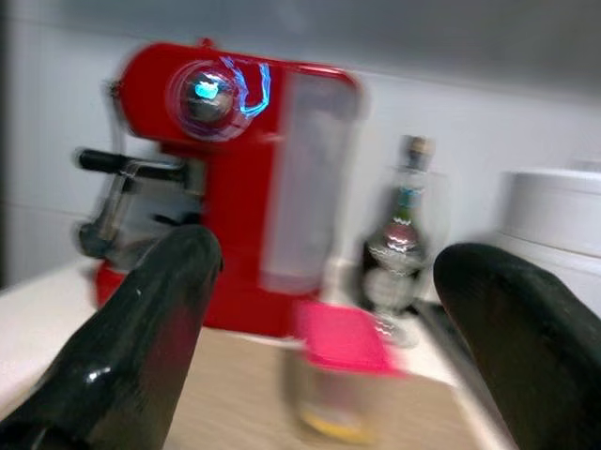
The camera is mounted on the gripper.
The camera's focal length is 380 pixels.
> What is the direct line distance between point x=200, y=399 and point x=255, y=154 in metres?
about 0.221 m
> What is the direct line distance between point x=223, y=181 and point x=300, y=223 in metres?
about 0.091 m
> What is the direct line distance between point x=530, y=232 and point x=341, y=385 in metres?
about 0.290 m
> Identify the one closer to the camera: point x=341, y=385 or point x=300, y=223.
point x=341, y=385
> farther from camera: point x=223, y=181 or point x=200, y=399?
point x=223, y=181
